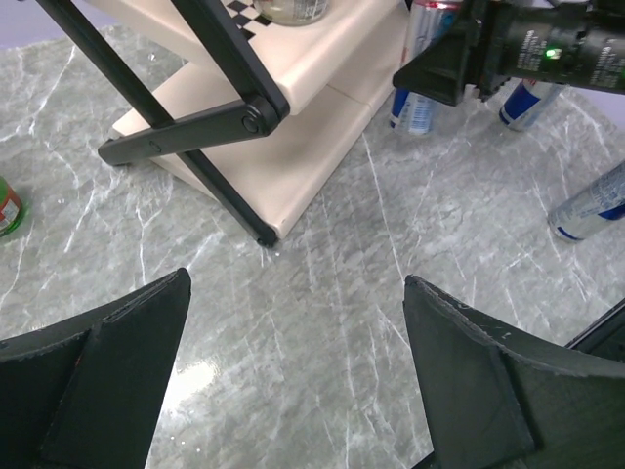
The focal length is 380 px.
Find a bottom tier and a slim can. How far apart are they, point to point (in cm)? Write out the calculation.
Bottom tier: pixel (278, 170), depth ~ 46.2 cm
Slim can: pixel (532, 97), depth ~ 52.3 cm
Difference across the image ~ 36.3 cm
Depth difference = 52.3 - 46.2 = 6.1 cm
Total distance = sqrt(difference across the image**2 + depth difference**2) = sqrt(36.3**2 + 6.1**2) = 36.8 cm
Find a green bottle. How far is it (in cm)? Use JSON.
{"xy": [16, 209], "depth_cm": 40.5}
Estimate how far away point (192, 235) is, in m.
0.44
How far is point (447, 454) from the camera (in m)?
0.10
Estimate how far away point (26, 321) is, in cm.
37.7
